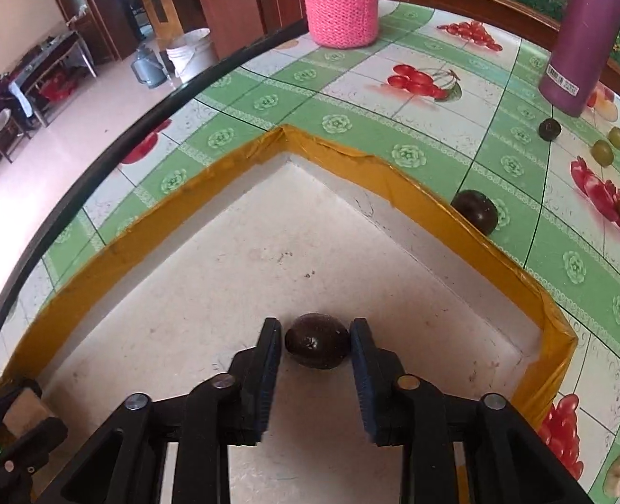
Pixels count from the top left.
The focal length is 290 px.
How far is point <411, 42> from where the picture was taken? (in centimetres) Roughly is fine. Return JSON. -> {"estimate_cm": 26}
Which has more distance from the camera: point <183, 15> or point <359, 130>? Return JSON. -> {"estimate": "point <183, 15>"}
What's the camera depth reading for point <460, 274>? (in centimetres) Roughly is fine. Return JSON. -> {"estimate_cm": 12}
